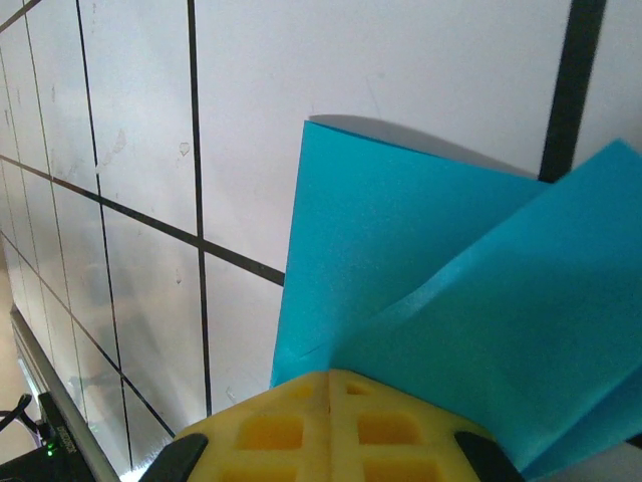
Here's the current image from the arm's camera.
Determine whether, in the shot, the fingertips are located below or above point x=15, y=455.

above

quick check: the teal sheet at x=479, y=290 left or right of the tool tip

right

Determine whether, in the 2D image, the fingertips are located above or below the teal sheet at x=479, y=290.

below

